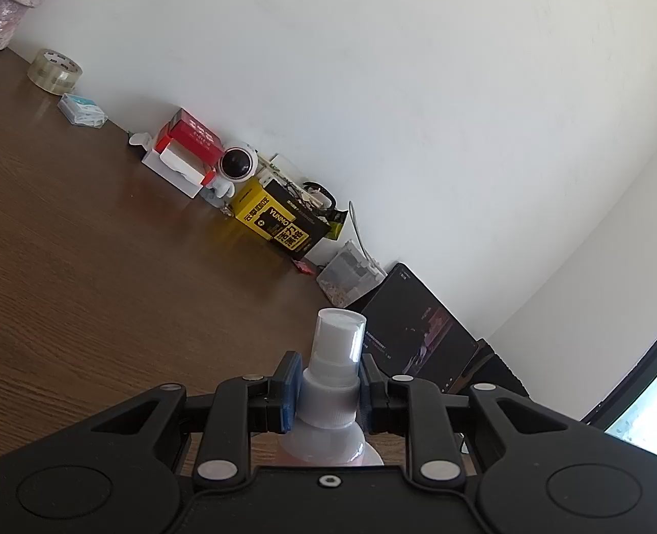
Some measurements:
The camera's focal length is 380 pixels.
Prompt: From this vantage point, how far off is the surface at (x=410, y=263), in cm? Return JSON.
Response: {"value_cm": 105.5}

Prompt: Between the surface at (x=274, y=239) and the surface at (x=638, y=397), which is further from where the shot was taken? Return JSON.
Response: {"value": "surface at (x=638, y=397)"}

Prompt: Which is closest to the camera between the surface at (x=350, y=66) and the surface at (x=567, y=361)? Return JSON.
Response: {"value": "surface at (x=350, y=66)"}

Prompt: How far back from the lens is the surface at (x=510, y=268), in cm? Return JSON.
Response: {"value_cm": 125.2}

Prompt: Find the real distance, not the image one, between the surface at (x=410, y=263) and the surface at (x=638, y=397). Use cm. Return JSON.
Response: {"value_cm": 111.3}

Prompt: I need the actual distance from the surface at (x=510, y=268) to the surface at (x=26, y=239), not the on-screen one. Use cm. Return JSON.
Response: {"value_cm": 135.4}

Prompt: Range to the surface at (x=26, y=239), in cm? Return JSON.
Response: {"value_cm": 24.1}

